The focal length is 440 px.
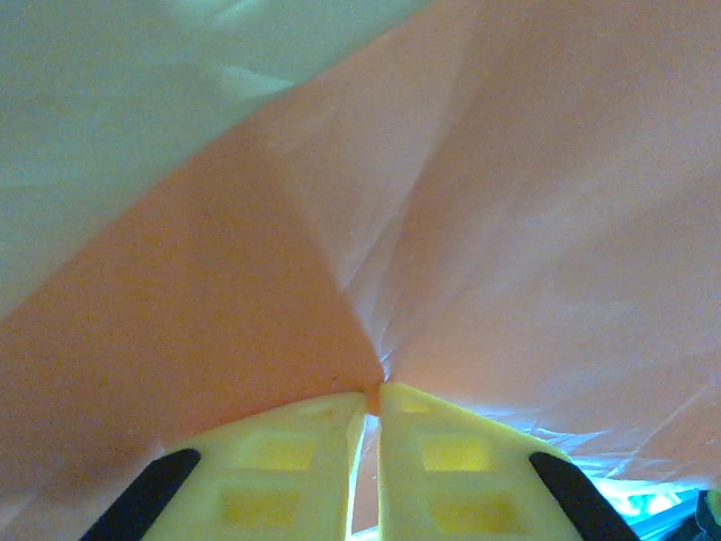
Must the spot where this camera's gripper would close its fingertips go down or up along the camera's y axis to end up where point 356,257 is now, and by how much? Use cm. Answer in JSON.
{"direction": "up", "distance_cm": 3.1}

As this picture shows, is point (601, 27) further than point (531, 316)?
No

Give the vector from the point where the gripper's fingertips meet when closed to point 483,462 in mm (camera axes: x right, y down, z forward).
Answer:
(18, 0, -27)

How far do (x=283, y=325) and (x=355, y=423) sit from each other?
2.3 centimetres

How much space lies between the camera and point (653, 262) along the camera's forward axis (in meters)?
0.094

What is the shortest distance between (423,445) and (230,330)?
0.036 m

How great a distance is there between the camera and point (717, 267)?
0.106 meters

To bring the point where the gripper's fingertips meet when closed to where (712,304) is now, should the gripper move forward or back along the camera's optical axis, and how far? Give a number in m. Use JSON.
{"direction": "forward", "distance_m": 0.022}

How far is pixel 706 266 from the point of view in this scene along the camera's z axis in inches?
4.07

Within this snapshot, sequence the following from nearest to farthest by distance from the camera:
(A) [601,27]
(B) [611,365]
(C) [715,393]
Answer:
(A) [601,27] → (B) [611,365] → (C) [715,393]

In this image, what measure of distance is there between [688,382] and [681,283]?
2.22 inches

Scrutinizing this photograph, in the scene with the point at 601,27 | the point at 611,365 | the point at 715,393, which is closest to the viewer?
the point at 601,27

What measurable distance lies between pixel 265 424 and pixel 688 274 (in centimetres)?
10.1

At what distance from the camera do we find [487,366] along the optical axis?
101 millimetres

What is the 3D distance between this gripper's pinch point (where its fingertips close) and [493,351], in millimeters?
32

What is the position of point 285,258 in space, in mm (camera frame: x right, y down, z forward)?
(-11, -1, 66)

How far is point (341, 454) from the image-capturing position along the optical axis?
67mm

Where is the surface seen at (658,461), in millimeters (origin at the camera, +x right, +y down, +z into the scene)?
(114, 73, 166)

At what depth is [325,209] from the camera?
0.064 m

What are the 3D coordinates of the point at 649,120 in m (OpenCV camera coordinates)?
(0.044, -0.022, 0.066)

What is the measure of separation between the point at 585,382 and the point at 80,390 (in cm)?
11.8

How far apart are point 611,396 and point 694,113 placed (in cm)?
8.9

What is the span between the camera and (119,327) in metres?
0.064

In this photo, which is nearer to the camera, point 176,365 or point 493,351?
point 176,365

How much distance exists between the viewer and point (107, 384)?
0.225 feet

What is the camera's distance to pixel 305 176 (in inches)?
2.35

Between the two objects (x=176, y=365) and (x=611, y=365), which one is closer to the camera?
(x=176, y=365)
